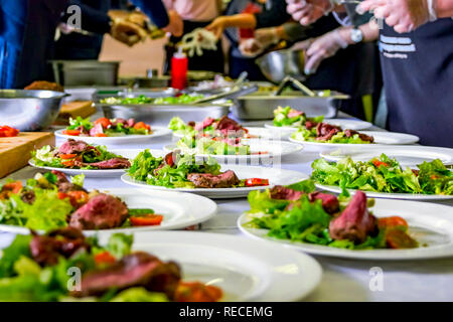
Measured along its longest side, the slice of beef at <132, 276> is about 10.7 cm.
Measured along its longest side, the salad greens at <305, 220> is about 18.6 cm.
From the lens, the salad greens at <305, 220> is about 106.6 cm away.
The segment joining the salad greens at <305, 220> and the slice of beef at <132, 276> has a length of 22.7 cm.
